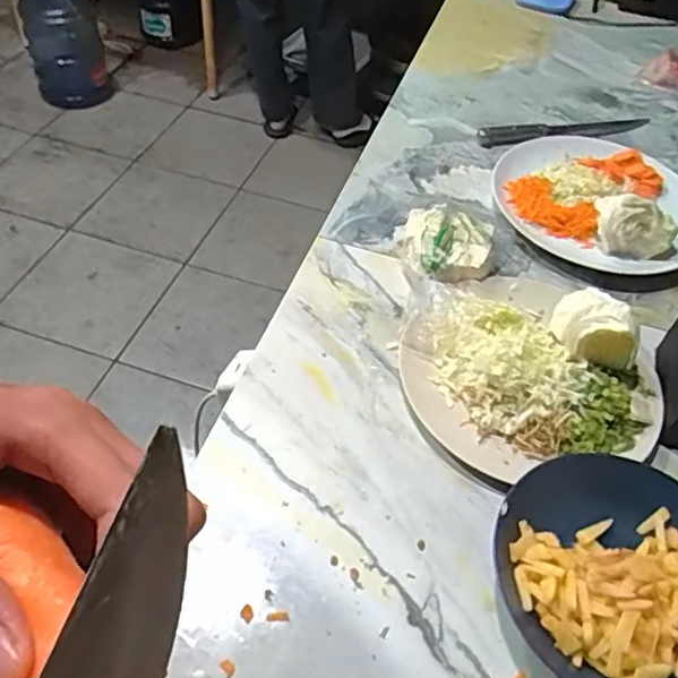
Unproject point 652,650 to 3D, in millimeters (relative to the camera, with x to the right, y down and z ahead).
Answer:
(225, 223, 467)

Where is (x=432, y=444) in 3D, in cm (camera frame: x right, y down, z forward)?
(8.7, 9.7, 60.2)

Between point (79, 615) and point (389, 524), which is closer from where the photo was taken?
point (79, 615)

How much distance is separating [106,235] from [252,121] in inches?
30.44

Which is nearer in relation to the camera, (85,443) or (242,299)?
(85,443)

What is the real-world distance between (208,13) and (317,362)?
2189mm

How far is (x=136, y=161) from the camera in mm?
2338

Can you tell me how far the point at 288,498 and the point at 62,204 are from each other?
1932 millimetres

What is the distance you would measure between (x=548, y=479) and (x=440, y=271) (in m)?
0.254

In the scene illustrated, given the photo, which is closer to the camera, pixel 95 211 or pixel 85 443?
pixel 85 443

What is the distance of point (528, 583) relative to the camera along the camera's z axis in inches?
19.52

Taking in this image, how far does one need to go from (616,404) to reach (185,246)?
1.704 m

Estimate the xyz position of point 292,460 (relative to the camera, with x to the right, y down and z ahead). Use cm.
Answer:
(-4.2, 10.9, 58.9)

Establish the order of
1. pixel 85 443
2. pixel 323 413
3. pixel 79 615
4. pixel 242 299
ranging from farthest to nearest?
pixel 242 299 > pixel 323 413 > pixel 85 443 > pixel 79 615

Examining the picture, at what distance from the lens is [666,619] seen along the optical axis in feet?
1.565

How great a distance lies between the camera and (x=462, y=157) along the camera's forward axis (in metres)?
0.912

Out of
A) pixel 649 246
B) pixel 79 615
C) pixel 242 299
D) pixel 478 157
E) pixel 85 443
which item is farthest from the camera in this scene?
pixel 242 299

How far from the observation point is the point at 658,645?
46.9 centimetres

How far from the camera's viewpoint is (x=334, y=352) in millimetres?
672

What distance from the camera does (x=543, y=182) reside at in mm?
838

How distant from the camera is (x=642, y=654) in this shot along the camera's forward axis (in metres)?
0.465

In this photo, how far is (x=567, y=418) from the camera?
0.599m
